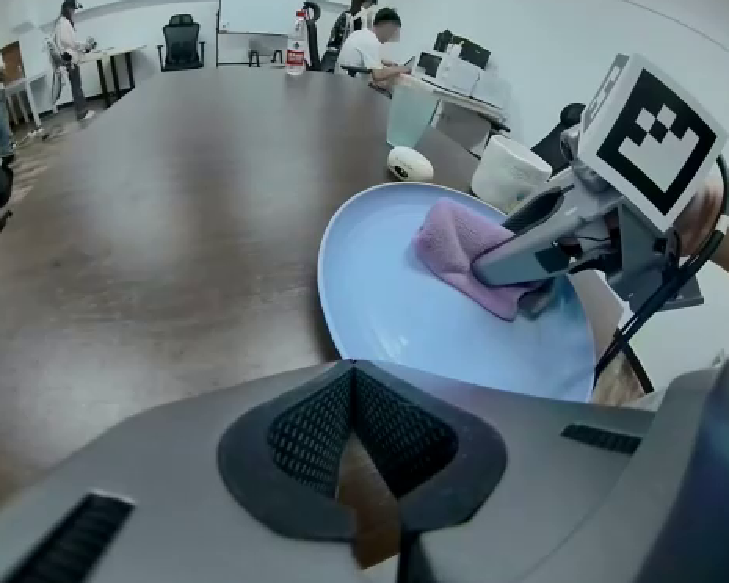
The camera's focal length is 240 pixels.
distance between the pale blue plate at (397, 306) and the folded pink cloth at (463, 248): 3.0 inches
more distant: the folded pink cloth at (463, 248) or the point at (521, 129): the point at (521, 129)
the pale blue plate at (397, 306) z-depth: 7.1 inches
the point at (533, 110) z-depth: 61.1 inches
the point at (521, 129) / the point at (452, 58) distance: 41.3 inches
